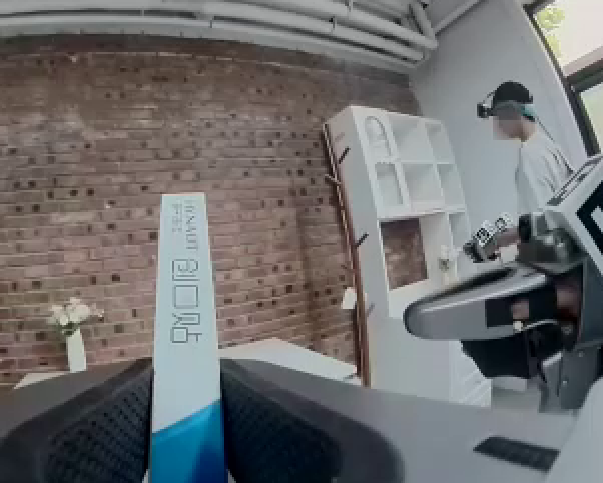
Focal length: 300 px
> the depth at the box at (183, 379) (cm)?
9.8
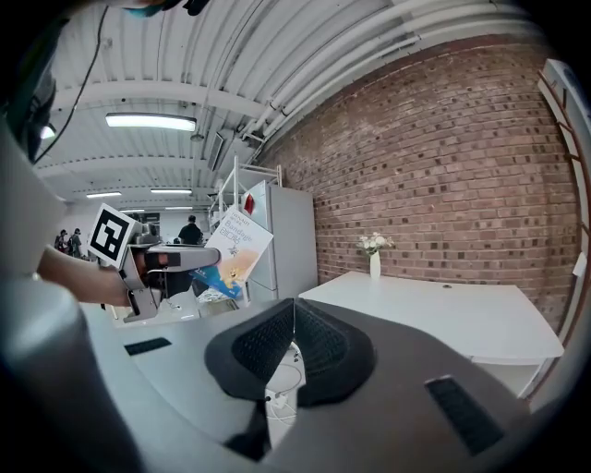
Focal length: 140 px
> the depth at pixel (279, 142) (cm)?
188.4
